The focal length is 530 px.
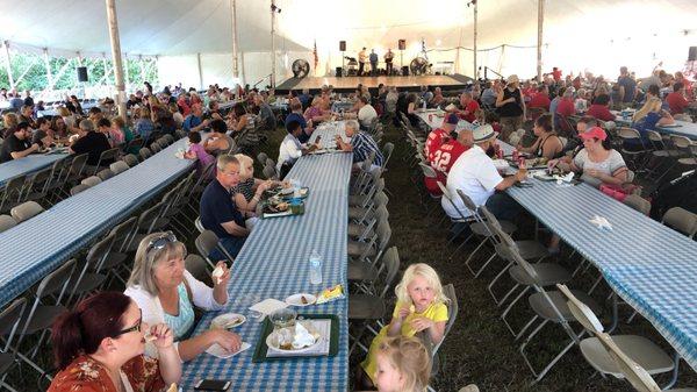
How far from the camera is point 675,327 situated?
2838mm

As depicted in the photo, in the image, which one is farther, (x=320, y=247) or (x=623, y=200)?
(x=623, y=200)

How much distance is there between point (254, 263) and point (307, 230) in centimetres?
79

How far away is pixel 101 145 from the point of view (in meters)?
9.20

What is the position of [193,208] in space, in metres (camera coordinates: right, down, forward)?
(-2.50, 0.21, 8.50)

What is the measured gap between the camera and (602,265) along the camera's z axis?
144 inches

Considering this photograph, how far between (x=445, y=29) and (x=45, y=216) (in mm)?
33107

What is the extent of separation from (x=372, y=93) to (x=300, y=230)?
20174 mm

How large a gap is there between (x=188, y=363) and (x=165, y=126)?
10.7 meters

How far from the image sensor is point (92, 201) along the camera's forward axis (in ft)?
19.4

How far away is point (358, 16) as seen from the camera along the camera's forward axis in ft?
114

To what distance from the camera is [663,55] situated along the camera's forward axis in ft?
90.7

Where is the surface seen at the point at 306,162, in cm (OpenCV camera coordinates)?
(-64, -51, 799)

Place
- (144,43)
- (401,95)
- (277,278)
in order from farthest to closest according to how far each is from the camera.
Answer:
1. (144,43)
2. (401,95)
3. (277,278)

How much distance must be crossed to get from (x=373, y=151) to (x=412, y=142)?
217 cm

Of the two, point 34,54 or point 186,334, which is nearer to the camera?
point 186,334

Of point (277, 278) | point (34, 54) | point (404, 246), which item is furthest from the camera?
point (34, 54)

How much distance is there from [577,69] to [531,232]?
29.7 m

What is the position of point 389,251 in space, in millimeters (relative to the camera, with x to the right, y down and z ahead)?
(316, 428, 4039)

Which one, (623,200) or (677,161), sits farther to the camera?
(677,161)

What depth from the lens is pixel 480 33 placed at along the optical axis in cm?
3369

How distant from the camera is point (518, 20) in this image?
104ft
